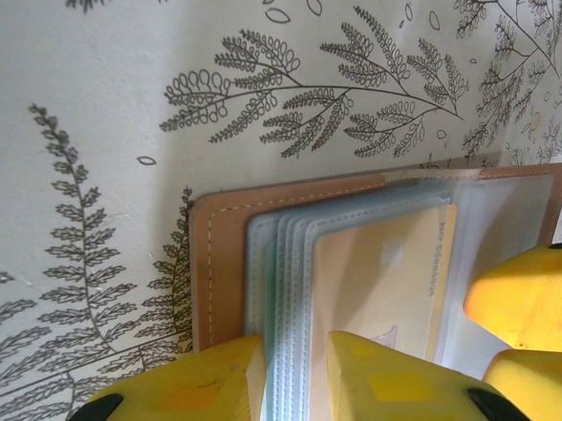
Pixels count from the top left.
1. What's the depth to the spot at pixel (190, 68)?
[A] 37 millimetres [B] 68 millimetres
B
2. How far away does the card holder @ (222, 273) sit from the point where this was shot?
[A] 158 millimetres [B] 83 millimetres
B
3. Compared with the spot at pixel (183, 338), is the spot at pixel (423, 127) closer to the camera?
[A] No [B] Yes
A
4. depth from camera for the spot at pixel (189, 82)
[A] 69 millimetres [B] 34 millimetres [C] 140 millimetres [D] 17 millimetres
A
